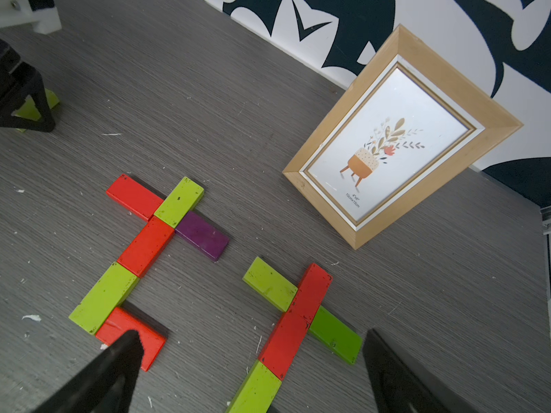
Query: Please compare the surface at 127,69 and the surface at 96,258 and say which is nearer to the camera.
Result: surface at 96,258
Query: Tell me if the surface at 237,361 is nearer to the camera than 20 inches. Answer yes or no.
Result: yes
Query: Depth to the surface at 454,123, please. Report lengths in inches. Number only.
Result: 9.6
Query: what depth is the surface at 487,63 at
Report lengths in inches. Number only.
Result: 15.2
